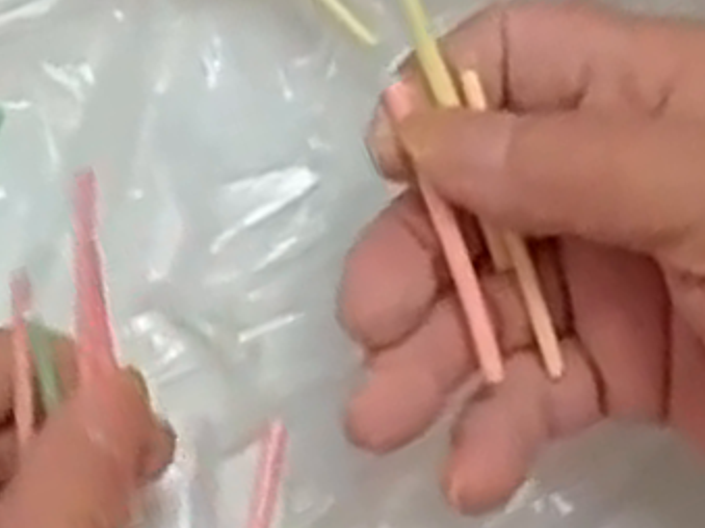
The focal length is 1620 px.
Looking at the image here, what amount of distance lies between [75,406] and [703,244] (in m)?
0.124

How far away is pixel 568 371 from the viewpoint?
0.326 metres

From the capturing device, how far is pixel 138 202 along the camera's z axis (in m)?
0.389

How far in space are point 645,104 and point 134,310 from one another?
0.443ft

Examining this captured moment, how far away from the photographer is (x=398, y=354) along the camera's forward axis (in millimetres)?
309

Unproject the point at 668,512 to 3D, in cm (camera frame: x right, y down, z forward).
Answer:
(7.0, 5.5, 37.3)

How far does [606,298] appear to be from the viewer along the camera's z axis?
1.067 ft

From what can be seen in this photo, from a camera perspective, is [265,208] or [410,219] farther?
[265,208]

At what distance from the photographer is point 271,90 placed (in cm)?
39.5

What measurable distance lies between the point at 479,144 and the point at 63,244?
126mm

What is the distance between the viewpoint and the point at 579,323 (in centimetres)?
32.7

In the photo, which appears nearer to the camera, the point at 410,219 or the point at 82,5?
the point at 410,219

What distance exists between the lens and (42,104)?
1.283 ft

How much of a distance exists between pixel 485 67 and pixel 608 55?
0.024 meters

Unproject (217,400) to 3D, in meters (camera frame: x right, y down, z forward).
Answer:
(-0.031, 0.031, 0.374)

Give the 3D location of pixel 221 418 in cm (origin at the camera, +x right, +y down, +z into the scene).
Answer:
(-3.0, 3.6, 37.3)

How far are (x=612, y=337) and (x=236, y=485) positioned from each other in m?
0.096

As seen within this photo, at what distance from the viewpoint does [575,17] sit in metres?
0.317

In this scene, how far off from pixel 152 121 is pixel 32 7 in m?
0.042

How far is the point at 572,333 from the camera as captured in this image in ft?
1.070
